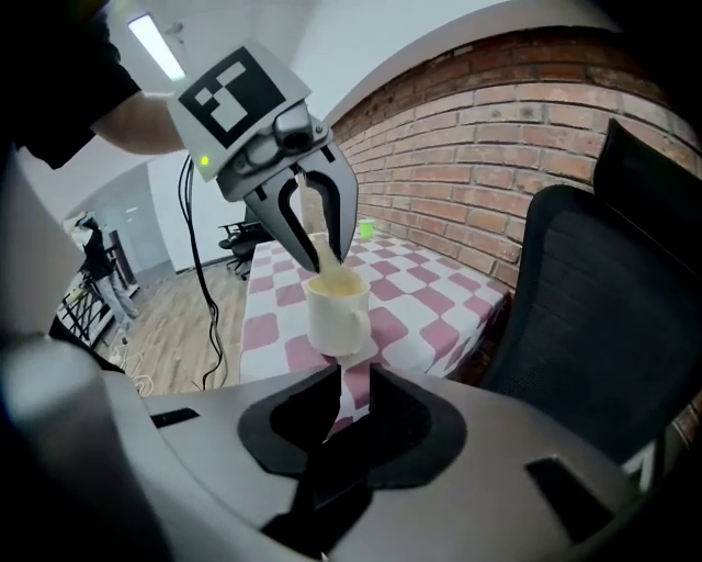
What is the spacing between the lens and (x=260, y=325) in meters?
0.29

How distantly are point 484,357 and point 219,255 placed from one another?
3872 millimetres

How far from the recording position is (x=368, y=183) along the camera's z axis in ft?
2.87

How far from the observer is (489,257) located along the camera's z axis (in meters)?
0.40

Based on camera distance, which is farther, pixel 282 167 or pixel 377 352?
pixel 377 352

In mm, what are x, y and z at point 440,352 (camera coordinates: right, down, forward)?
(142, 115, 240)

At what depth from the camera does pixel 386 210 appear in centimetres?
79.5

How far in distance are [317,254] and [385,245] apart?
0.55 m

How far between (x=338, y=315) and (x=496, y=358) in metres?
0.30

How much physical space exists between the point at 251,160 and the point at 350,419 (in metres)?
0.33

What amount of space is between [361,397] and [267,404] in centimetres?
17.3

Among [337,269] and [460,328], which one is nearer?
[337,269]

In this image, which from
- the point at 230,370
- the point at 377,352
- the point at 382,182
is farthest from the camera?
the point at 230,370

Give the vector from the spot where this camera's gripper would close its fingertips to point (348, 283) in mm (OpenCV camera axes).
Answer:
(1, -51, 77)

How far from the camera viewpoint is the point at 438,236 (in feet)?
1.84

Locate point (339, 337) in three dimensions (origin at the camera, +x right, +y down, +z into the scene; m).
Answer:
(-0.017, 0.067, 0.196)

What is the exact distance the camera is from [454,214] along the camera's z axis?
0.47 metres

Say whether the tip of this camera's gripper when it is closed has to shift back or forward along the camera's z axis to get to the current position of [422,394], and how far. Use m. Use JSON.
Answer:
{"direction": "back", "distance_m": 0.036}

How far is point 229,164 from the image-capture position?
0.332 ft

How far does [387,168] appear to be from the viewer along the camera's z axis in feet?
2.29

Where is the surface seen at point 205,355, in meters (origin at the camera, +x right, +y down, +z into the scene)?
(-1.322, 0.652, 1.121)

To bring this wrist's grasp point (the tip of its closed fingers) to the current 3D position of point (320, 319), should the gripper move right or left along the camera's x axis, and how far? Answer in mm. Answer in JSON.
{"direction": "left", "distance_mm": 32}

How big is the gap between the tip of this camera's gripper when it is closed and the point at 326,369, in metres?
0.01

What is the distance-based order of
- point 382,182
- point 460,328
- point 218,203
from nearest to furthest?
point 460,328
point 382,182
point 218,203

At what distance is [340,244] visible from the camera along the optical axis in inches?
6.63

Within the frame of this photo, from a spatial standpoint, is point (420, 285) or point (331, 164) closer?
point (331, 164)

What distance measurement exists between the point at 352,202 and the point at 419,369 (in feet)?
0.81
